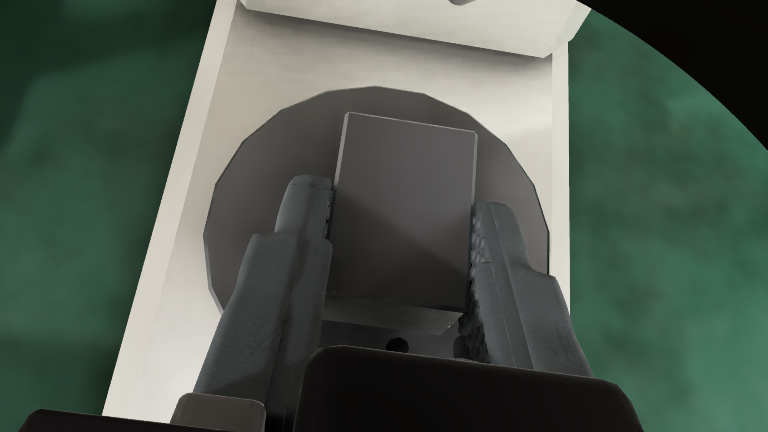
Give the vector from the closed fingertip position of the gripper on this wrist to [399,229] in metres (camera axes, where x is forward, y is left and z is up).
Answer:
(-0.013, -0.001, 0.001)

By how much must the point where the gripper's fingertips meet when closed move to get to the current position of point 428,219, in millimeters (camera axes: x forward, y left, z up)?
(-11, -8, 4)

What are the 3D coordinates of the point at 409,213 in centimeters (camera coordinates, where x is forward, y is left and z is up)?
(14.7, -0.6, 0.1)

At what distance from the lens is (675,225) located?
1.286 feet

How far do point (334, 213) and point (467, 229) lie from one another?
0.109ft

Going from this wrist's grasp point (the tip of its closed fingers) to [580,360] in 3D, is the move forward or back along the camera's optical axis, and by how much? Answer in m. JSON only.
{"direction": "back", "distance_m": 0.053}

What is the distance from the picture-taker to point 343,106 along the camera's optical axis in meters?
0.20

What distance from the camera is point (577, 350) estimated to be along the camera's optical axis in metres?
0.11

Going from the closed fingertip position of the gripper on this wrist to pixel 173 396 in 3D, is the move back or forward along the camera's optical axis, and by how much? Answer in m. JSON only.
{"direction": "forward", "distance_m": 0.078}

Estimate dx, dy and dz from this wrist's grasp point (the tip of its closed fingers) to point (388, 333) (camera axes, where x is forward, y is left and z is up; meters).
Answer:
(0.016, 0.002, -0.030)

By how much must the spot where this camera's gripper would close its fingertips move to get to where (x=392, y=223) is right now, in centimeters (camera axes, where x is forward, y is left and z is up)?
(-1.3, 0.1, 0.3)

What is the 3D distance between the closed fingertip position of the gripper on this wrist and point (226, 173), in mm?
63

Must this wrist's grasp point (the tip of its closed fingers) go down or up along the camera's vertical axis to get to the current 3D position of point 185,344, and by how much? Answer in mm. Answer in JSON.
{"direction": "down", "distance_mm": 48}

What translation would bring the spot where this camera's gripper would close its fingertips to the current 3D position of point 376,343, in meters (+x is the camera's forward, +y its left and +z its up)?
(0.015, 0.005, -0.033)

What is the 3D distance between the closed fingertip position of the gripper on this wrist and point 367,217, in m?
0.01

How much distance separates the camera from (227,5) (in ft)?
1.03

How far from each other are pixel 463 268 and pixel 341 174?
0.04m

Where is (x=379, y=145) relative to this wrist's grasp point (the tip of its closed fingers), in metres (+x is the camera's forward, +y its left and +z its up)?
(-0.005, 0.004, 0.023)

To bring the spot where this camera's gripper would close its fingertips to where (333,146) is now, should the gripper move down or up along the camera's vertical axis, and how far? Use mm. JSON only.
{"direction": "up", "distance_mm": 28}

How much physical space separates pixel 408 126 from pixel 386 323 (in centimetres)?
5.3
